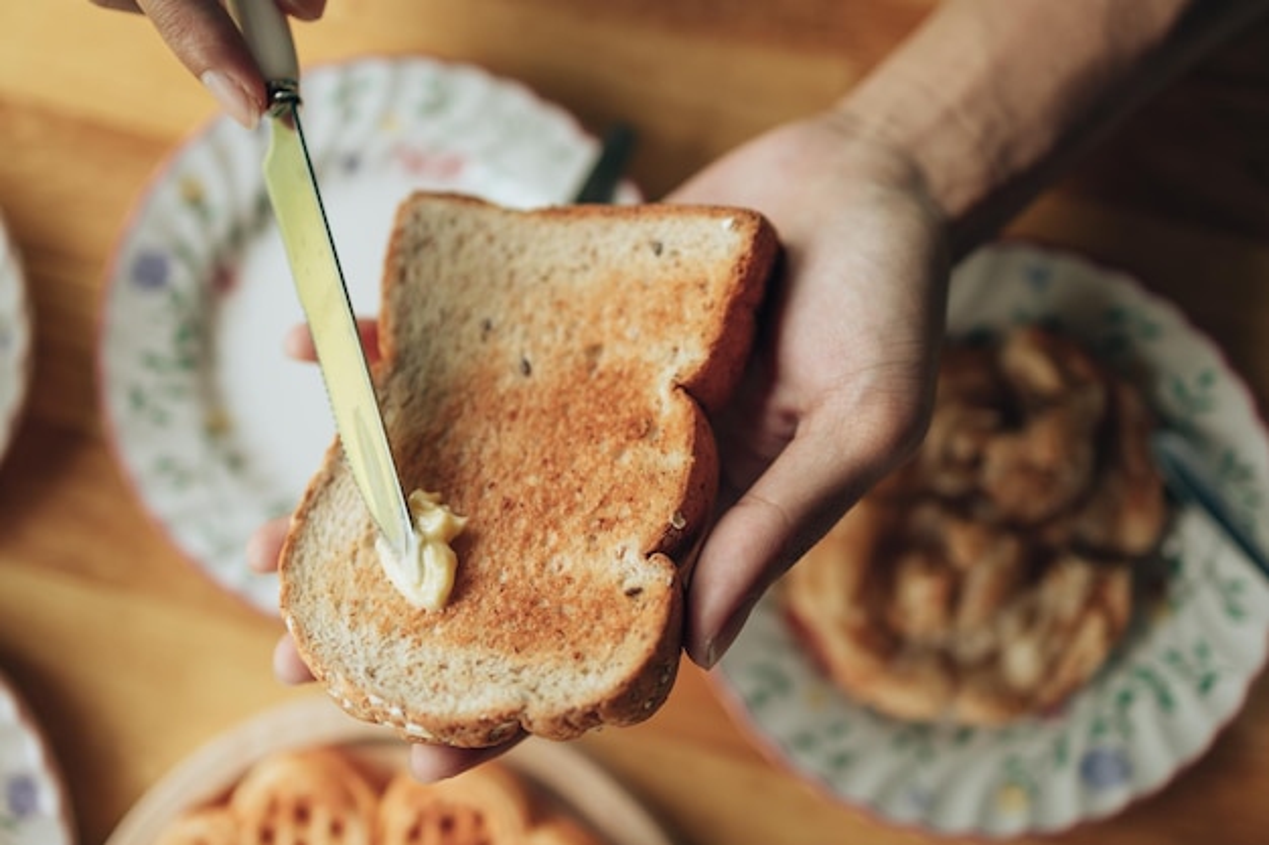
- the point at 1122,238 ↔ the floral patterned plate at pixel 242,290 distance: 27.3 cm
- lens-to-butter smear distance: 41.4 cm
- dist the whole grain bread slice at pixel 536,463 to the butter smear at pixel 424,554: 3.6 cm
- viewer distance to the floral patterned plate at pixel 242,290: 56.8 cm
